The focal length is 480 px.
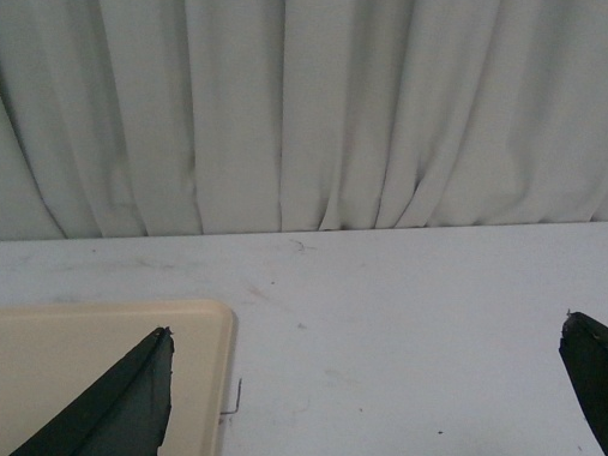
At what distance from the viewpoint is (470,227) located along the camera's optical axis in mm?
629

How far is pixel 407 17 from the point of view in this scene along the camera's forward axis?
468 mm

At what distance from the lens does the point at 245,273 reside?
550mm

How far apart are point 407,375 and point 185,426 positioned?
0.626ft

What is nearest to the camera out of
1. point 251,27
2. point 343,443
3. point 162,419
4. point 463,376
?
point 162,419

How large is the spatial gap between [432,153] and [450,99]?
0.066m

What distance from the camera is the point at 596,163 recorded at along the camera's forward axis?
22.32 inches

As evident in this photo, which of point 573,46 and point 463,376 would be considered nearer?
point 463,376

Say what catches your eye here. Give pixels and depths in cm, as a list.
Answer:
- plate [43,385]: 41.4 cm

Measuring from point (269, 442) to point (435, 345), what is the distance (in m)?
0.181

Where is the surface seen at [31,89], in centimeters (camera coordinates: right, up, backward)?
(-28.1, 14.3, -49.0)

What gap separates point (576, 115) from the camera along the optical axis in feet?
1.726

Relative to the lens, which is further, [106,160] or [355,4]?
[106,160]

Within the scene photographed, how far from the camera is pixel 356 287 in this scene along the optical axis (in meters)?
0.526

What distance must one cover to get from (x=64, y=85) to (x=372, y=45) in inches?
12.27

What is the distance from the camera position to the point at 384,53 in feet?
1.606

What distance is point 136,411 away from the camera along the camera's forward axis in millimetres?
80

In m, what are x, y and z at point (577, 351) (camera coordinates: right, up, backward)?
(0.053, -0.024, -0.091)
